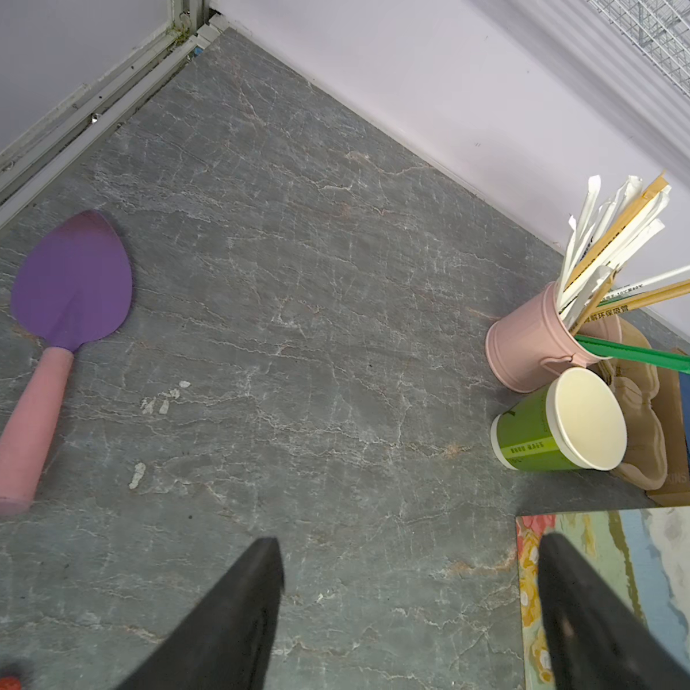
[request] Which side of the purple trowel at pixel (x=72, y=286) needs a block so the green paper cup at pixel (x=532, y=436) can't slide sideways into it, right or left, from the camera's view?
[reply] right
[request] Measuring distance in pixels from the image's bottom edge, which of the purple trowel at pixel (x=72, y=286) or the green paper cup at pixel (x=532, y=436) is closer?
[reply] the green paper cup
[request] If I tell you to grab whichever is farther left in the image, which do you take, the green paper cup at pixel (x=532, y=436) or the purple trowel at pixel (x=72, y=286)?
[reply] the purple trowel
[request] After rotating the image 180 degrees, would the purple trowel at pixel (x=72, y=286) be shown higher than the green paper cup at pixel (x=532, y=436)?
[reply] no
